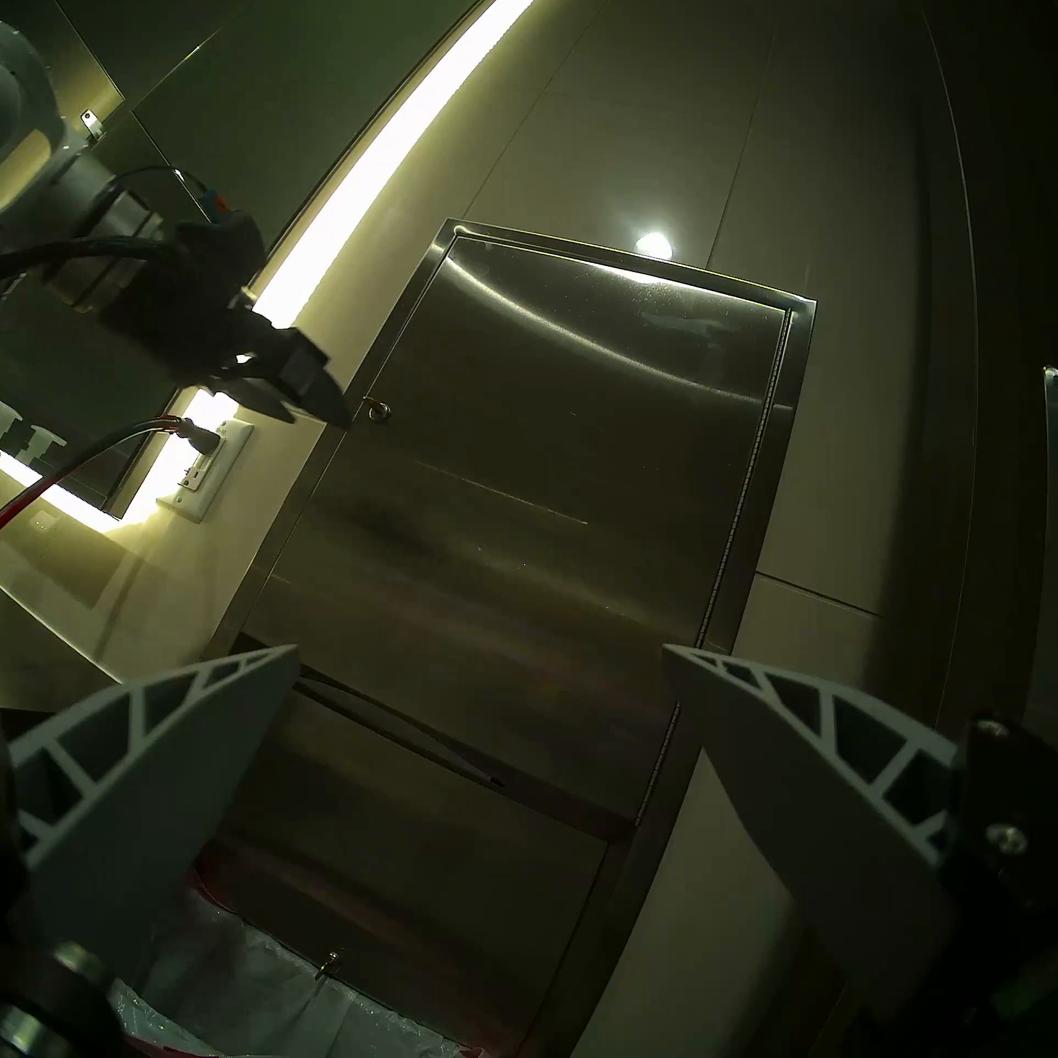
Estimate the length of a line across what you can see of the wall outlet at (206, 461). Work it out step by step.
Real span ≈ 12.0 cm
Opposite edges: (177, 513), (232, 418)
Span in pixels = √((232 − 177)² + (513 − 418)²) = 110 px
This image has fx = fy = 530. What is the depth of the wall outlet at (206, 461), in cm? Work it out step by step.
Depth = focal length × real span / span in pixels = 530 × 12.0 / 110 = 57.8 cm
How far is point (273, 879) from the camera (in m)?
0.452
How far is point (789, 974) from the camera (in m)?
0.334
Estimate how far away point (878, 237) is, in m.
0.543
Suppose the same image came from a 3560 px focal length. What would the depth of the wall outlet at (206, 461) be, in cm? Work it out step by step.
Depth = focal length × real span / span in pixels = 3560 × 12.0 / 110 = 388.4 cm
